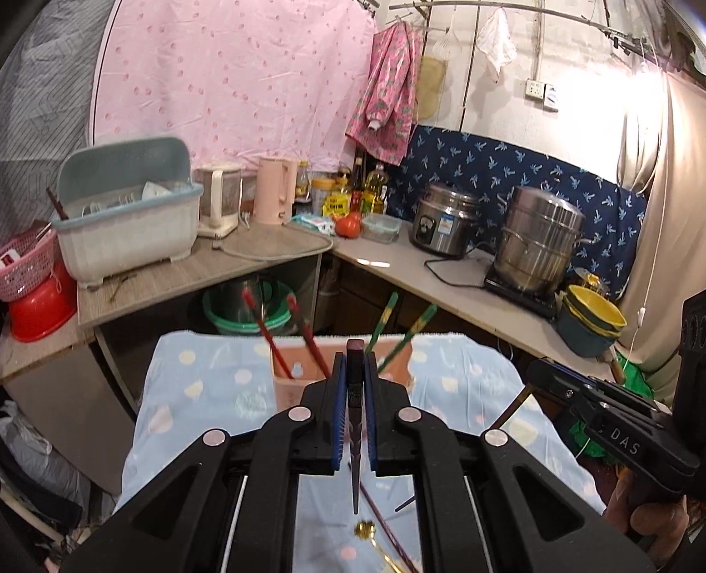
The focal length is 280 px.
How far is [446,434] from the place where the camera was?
0.215 feet

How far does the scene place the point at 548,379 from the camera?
145 millimetres

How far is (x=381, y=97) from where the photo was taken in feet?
3.352

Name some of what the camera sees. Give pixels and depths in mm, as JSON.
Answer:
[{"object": "steel steamer pot", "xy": [536, 242], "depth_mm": 704}, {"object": "pink kettle", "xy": [273, 192], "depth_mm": 908}, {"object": "lidded dish rack", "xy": [127, 219], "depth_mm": 448}, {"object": "L-shaped counter", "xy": [400, 260], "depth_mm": 943}, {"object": "rice cooker", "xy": [445, 219], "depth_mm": 969}, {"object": "loose dark chopstick", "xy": [385, 525], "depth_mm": 253}]

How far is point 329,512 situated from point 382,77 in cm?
144.1

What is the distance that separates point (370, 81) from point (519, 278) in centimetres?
105.1

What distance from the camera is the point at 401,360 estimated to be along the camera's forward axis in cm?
38.1

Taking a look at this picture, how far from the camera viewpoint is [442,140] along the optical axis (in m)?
1.127

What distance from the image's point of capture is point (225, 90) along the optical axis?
680mm

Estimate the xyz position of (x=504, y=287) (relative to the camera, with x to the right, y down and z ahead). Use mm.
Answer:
(486, 3, 809)

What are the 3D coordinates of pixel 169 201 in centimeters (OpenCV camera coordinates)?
(-41.5, -19.1, 51.3)

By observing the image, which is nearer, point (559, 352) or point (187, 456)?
point (187, 456)

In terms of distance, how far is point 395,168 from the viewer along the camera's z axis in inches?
53.48

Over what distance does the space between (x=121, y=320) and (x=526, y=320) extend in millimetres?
1326

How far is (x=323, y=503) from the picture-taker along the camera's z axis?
276 millimetres

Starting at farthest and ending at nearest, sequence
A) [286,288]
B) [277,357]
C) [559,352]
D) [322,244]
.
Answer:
1. [286,288]
2. [322,244]
3. [559,352]
4. [277,357]

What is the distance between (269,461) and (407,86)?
142.4cm
